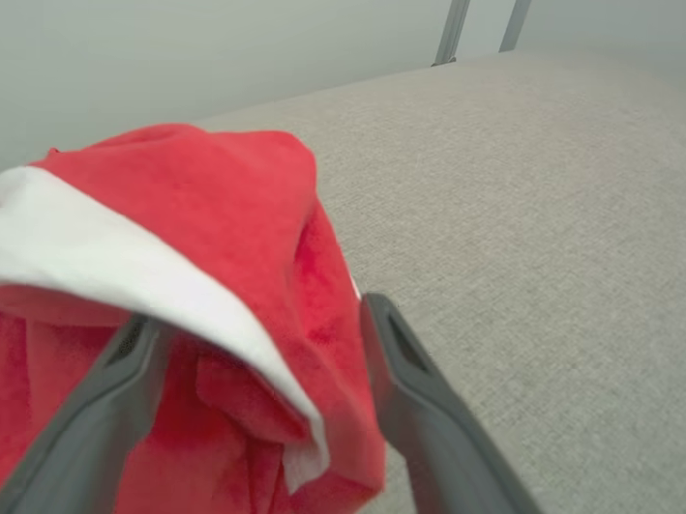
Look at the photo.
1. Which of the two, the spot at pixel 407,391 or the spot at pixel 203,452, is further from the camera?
It would be the spot at pixel 203,452.
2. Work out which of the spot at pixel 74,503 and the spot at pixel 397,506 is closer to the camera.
The spot at pixel 74,503 is nearer.
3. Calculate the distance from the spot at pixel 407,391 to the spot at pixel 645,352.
Around 228 mm, point to point.
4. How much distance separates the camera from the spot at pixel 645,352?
About 256 mm.
